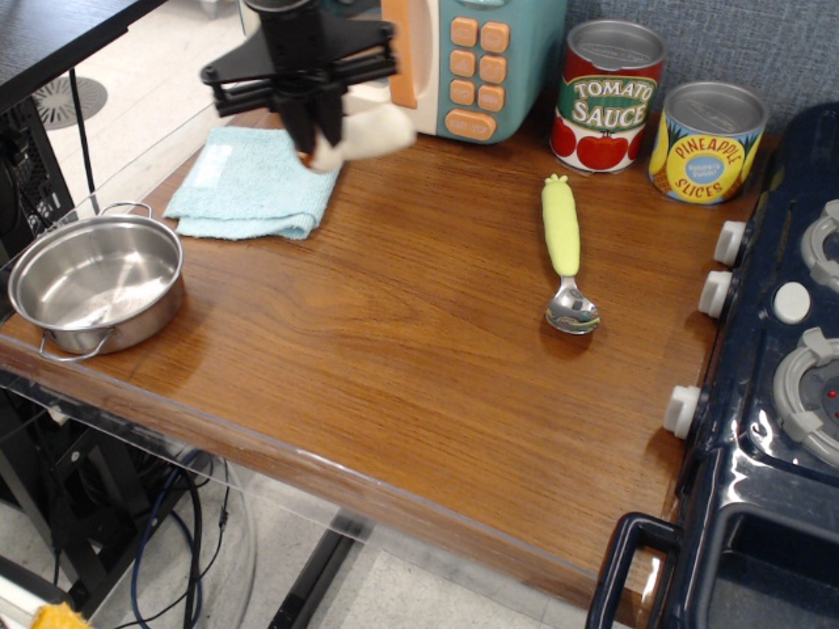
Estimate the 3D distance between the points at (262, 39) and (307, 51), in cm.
3.4
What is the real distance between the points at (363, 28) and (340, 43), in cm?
1.6
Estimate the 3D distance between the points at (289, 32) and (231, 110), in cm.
6.4
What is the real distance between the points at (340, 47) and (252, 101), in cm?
5.6
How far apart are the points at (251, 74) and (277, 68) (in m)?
0.01
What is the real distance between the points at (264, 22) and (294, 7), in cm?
2.2
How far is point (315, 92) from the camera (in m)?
0.43
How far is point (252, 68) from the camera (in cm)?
40.7
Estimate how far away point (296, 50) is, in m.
0.40
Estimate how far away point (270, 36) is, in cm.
38.3
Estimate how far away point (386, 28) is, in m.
0.41
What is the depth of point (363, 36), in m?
0.41
